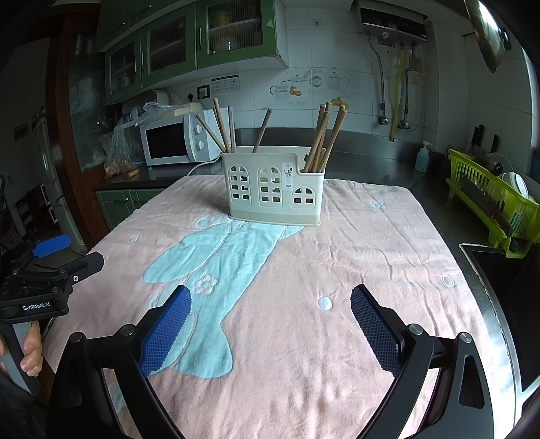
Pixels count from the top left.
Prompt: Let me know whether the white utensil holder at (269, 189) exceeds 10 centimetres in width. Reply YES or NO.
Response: YES

